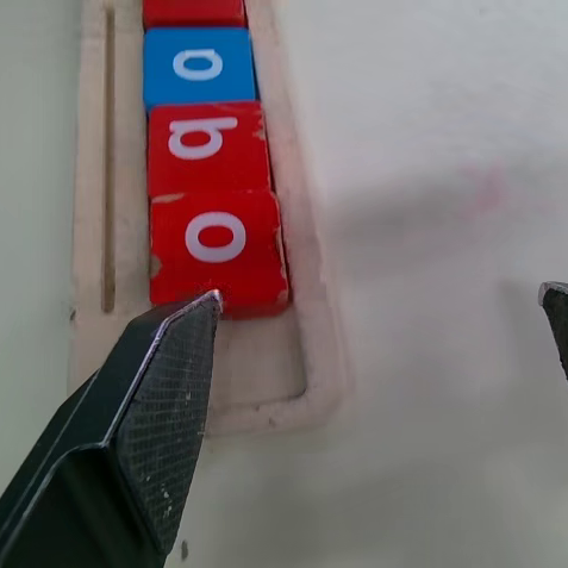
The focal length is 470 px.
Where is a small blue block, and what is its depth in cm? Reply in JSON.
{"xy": [193, 64], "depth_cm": 13.7}
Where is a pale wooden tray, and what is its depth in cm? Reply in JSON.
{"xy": [281, 372], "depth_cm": 10.6}
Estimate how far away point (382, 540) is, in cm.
9.7
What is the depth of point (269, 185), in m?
0.122
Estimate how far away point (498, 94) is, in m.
0.156
